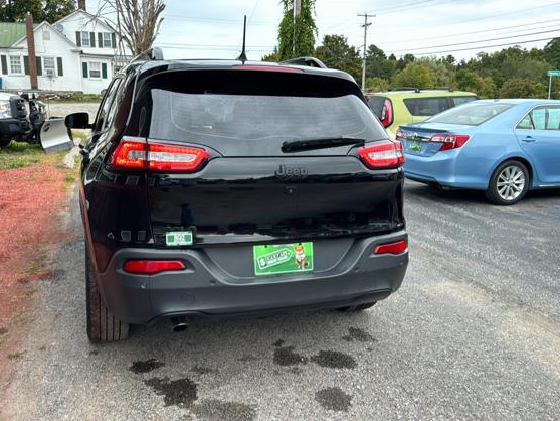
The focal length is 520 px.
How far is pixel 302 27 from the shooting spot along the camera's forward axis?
2235cm

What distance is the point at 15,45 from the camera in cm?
4285

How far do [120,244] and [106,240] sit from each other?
142 mm

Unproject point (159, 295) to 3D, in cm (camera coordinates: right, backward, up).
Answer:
(-60, -256, -42)

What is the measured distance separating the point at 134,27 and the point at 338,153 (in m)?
13.1

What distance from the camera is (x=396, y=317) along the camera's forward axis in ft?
12.9

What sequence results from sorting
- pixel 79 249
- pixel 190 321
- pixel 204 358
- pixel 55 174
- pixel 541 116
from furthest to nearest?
pixel 55 174 → pixel 541 116 → pixel 79 249 → pixel 204 358 → pixel 190 321

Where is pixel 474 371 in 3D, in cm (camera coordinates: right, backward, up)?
(118, -317, -97)

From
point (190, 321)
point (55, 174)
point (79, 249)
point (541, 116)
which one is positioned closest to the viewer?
point (190, 321)

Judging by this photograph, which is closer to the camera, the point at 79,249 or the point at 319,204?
the point at 319,204

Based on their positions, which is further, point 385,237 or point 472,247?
point 472,247

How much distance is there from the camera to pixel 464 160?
755 cm

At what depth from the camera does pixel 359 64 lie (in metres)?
71.1

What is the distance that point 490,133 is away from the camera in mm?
7674

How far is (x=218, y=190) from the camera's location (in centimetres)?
258

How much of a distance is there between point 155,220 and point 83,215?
1582 millimetres

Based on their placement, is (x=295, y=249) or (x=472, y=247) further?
(x=472, y=247)

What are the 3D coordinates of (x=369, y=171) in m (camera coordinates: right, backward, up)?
(0.50, -2.91, 0.22)

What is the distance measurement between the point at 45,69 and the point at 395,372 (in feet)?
155

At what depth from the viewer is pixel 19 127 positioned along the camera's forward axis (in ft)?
39.2

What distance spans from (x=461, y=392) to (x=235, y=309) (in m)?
1.37

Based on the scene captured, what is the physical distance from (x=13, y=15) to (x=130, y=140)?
65.2 meters

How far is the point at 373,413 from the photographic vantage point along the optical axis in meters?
2.71
